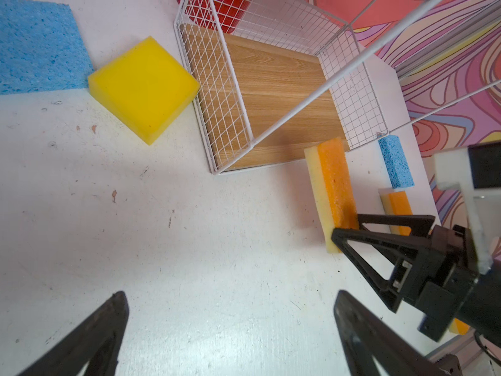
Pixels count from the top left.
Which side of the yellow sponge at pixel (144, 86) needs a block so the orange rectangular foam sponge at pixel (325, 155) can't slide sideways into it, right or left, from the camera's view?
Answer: right
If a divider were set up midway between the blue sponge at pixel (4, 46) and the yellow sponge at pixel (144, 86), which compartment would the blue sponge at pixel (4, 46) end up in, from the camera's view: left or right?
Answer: left
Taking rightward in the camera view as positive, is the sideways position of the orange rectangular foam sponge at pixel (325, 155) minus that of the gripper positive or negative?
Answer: positive
